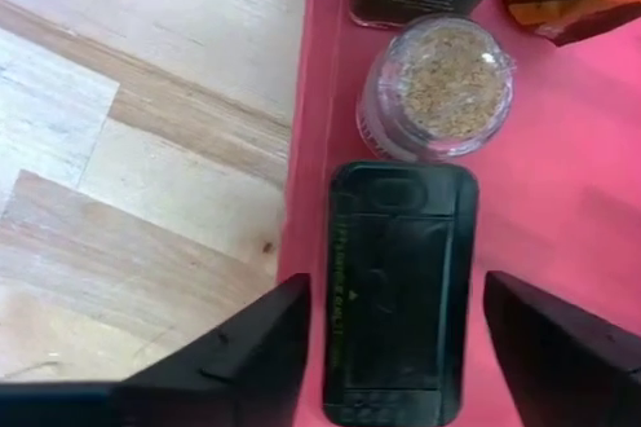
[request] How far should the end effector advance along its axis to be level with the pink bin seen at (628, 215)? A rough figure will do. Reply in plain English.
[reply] Around 0.07 metres forward.
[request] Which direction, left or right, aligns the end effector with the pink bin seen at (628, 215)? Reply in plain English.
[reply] That's right.
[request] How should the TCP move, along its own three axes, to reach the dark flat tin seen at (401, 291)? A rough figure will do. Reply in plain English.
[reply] Move the gripper 0.00 metres to the left, 0.01 metres up and 0.02 metres back.
